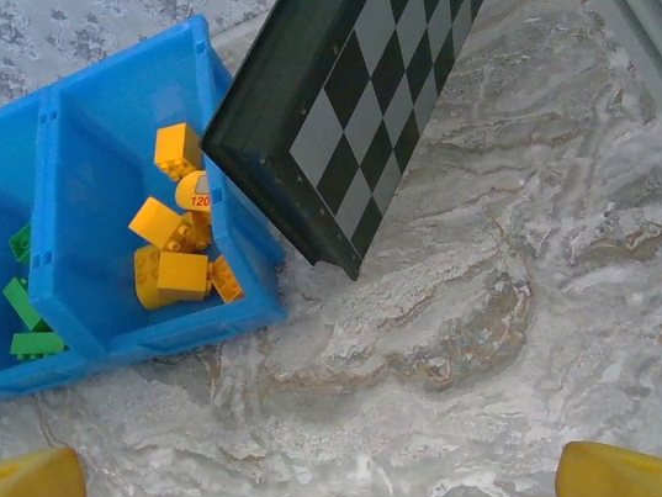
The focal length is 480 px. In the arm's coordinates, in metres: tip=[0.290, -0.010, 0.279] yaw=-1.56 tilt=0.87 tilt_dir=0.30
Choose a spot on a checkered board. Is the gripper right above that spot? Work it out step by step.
Checkered board: pixel (337, 91)
Going straight down, the gripper lands at: (446, 472)
Gap right in the picture ≈ -0.024 m
Gap up in the picture ≈ 0.198 m
Picture right, in the arm's axes = (cos(yaw), sin(yaw)) = (cos(-1.56), sin(-1.56)) = (0.011, -1.000)
Picture up, in the arm's axes = (-sin(yaw), cos(yaw)) = (1.000, 0.011)
Move = gap right × picture right + gap up × picture up = -0.024 × (0.011, -1.000) + 0.198 × (1.000, 0.011) = (0.198, 0.026) m
Target = tip + move = (0.290, -0.010) + (0.198, 0.026) = (0.488, 0.016) m
Length of the move = √(0.198² + 0.026²) = 0.200 m
Lined up (within 0.02 m)? 0.200 ≥ 0.02, so no
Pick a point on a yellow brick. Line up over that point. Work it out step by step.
Yellow brick: pixel (184, 280)
Going straight down, the gripper lands at: (446, 472)
Gap right in the picture ≈ -0.189 m
Gap up in the picture ≈ 0.150 m
Picture right, in the arm's axes = (cos(yaw), sin(yaw)) = (cos(-1.56), sin(-1.56)) = (0.011, -1.000)
Picture up, in the arm's axes = (-sin(yaw), cos(yaw)) = (1.000, 0.011)
Move = gap right × picture right + gap up × picture up = -0.189 × (0.011, -1.000) + 0.150 × (1.000, 0.011) = (0.148, 0.191) m
Target = tip + move = (0.290, -0.010) + (0.148, 0.191) = (0.438, 0.181) m
Length of the move = √(0.148² + 0.191²) = 0.242 m
Lined up before moving (within 0.02 m)? 0.242 ≥ 0.02, so no
